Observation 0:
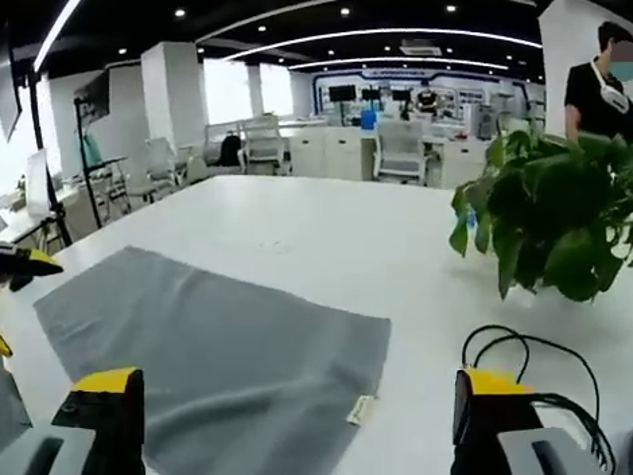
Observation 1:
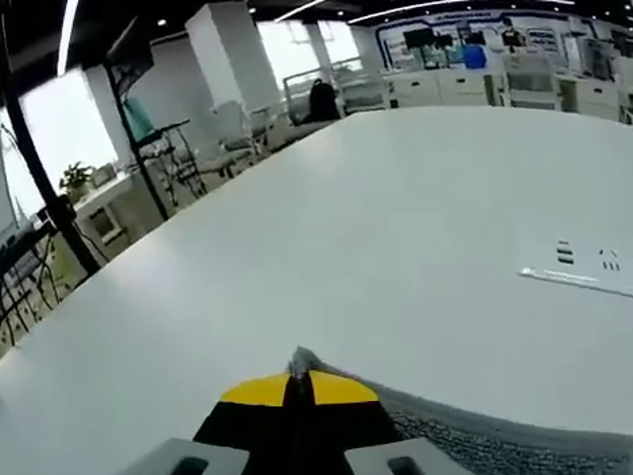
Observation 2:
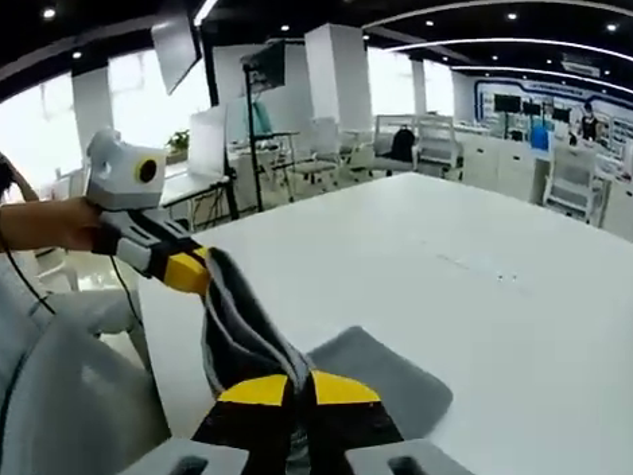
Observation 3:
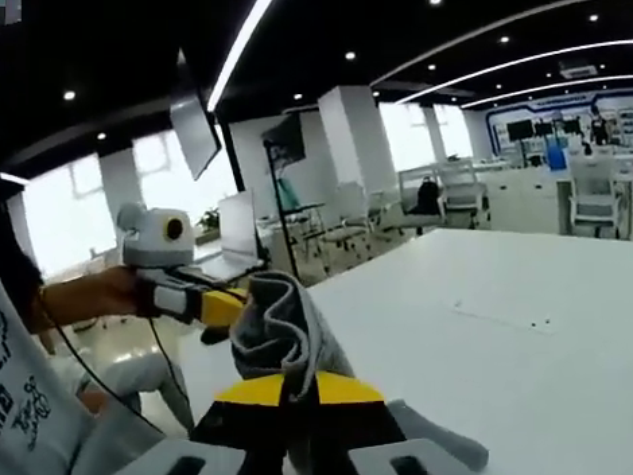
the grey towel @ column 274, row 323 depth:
0.14 m
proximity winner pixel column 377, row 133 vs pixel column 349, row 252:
Pixel column 349, row 252
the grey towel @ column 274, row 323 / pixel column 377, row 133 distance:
5.06 m
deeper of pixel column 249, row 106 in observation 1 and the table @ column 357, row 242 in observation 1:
Pixel column 249, row 106 in observation 1
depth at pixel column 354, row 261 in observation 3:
3.54 m
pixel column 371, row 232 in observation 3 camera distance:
3.56 m
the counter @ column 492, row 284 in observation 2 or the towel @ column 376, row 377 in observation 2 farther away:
The counter
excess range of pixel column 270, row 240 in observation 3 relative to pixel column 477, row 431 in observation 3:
2.18 m
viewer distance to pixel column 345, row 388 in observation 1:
0.10 m
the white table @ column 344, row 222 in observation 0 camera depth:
0.74 m
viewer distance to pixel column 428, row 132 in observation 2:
2.77 m
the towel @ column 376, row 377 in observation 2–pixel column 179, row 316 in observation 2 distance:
0.35 m
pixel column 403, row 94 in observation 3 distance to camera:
5.51 m
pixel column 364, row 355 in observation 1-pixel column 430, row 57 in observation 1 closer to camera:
Pixel column 364, row 355 in observation 1
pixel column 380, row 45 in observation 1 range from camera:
5.59 m
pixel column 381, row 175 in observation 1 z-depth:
0.33 m
